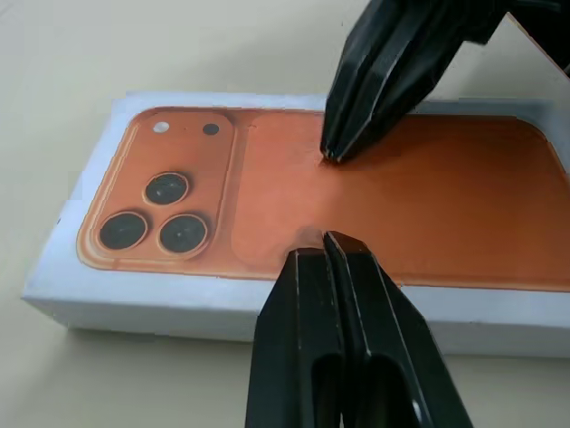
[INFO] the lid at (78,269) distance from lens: 0.099m
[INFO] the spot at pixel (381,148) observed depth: 0.121m
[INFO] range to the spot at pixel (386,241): 0.102m
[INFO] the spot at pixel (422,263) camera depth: 0.097m
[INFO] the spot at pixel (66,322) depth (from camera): 0.110m
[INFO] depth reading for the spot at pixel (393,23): 0.110m
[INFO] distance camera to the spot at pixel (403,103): 0.117m
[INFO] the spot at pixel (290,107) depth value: 0.138m
